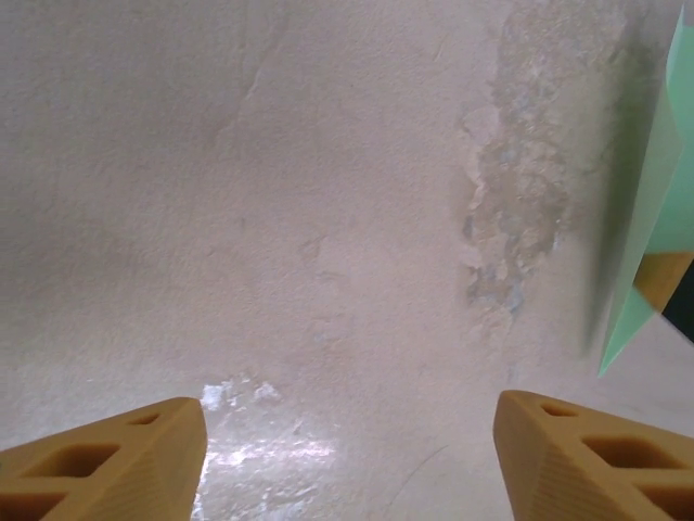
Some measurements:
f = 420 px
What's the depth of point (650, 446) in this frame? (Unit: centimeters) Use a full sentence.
Point (650, 446) is at a depth of 6.8 cm.
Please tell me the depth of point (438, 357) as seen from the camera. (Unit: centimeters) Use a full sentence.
The camera is separated from point (438, 357) by 20.0 cm.
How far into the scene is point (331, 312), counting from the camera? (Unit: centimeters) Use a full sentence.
Seen from the camera, point (331, 312) lies at a depth of 16.7 cm.
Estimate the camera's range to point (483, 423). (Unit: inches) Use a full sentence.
The z-distance from the camera to point (483, 423) is 8.8 in.
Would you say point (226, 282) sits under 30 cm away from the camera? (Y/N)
Y
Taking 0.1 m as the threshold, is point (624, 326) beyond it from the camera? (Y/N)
Y
